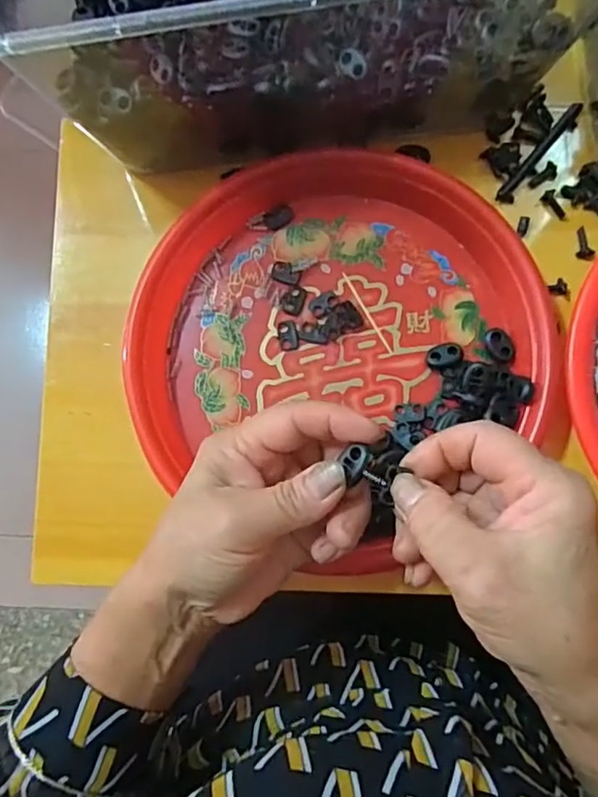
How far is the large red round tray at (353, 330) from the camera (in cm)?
33.8
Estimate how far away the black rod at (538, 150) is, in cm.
35.4
